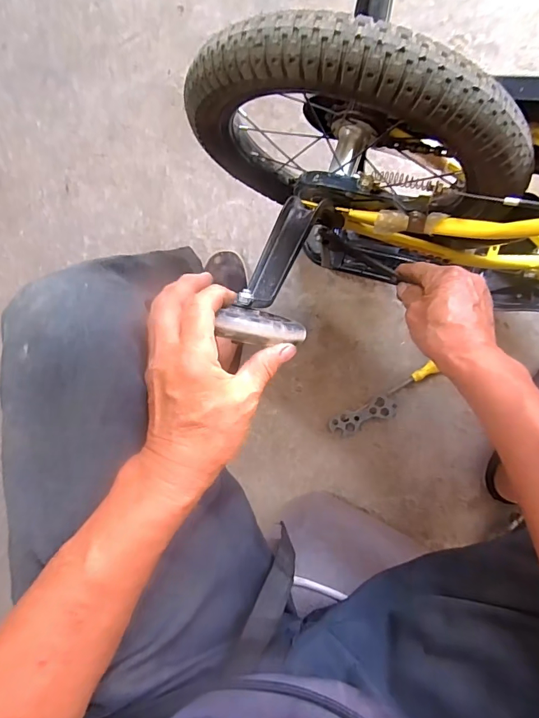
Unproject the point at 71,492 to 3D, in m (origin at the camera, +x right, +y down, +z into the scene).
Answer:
(-0.137, 0.093, 0.291)

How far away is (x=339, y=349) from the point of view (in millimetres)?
743

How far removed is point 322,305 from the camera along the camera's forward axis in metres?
0.75

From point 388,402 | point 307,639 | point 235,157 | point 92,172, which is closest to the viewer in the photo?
point 307,639

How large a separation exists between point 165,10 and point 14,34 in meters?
0.31

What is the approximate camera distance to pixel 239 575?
37.4 cm

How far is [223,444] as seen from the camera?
27.7 cm

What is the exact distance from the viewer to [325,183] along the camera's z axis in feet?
1.31

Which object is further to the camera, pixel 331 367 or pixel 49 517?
pixel 331 367

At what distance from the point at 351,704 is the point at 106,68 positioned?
3.307ft

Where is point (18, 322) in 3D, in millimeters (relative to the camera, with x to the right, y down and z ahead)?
(-175, -25, 291)

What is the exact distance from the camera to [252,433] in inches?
30.21

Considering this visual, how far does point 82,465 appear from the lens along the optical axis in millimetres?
293

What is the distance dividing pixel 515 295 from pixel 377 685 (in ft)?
1.76

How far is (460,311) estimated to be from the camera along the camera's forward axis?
1.131ft

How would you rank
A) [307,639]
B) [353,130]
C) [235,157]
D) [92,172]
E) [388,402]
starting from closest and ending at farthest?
[307,639] → [353,130] → [235,157] → [388,402] → [92,172]

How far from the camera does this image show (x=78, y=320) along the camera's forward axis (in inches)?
11.49

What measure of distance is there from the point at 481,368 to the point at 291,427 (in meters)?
0.47

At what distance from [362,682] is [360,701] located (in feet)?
0.21

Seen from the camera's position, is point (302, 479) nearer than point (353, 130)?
No

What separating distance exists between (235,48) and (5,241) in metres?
0.76

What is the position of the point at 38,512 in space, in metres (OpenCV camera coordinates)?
(-0.159, 0.106, 0.287)

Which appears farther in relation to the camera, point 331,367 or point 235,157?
point 331,367
